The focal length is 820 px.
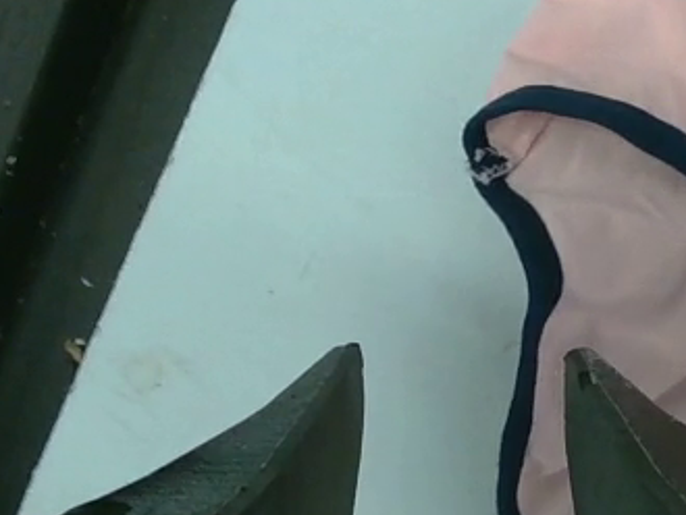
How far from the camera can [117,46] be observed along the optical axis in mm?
216

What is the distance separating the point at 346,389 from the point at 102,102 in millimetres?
123

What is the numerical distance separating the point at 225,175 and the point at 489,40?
0.230ft

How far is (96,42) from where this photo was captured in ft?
0.70

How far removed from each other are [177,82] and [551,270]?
0.10 m

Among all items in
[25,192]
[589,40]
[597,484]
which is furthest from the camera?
[25,192]

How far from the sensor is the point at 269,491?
8.5cm

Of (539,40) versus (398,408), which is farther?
(398,408)

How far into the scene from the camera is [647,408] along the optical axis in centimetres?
10.5

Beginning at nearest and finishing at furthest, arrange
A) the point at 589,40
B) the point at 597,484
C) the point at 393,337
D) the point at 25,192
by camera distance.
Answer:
the point at 597,484, the point at 589,40, the point at 393,337, the point at 25,192

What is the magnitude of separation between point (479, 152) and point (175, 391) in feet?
0.33

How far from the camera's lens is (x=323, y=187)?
19.5 cm

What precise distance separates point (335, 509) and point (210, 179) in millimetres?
104

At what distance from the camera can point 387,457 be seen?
0.659ft

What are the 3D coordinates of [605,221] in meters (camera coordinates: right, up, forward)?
(0.059, 0.008, 0.178)

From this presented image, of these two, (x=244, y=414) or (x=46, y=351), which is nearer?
(x=244, y=414)

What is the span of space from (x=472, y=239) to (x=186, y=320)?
2.95 inches

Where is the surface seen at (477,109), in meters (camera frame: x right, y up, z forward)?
(0.030, 0.034, 0.182)

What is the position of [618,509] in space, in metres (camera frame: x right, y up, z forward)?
(0.032, -0.029, 0.089)

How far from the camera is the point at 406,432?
199mm

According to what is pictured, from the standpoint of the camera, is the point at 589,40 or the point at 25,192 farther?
the point at 25,192

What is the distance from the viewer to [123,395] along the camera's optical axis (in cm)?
21.8

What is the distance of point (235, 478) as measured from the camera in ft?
0.29
